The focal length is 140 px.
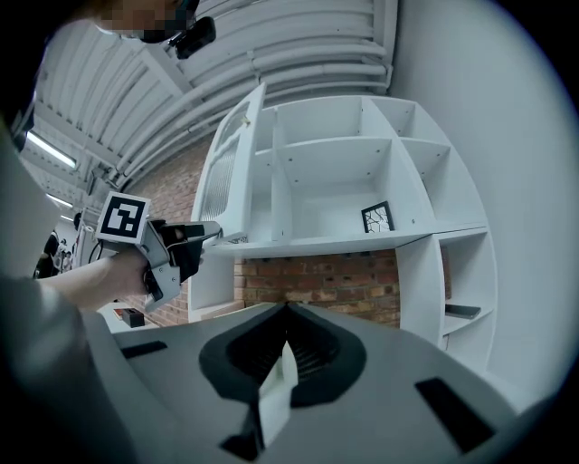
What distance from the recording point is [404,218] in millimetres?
353

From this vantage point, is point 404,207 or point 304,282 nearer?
point 404,207

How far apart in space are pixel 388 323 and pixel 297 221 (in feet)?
1.940

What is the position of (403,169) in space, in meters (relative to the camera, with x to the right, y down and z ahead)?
(0.348, -0.193, 0.327)

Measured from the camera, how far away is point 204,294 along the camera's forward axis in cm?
39.4

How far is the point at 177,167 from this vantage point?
1074mm

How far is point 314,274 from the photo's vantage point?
56.2 cm

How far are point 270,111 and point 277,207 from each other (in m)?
0.518

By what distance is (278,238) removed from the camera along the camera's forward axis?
13.31 inches

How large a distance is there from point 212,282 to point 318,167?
581 millimetres

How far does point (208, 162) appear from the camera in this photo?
443 millimetres

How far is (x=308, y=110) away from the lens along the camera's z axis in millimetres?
506

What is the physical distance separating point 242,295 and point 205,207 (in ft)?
1.461

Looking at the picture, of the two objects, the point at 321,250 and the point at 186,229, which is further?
the point at 321,250

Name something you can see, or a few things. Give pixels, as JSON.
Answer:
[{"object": "door", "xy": [230, 167]}]

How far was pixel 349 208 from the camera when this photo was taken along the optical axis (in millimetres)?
544

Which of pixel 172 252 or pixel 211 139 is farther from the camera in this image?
pixel 211 139

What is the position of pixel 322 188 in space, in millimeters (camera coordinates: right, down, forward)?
(150, -203, 594)
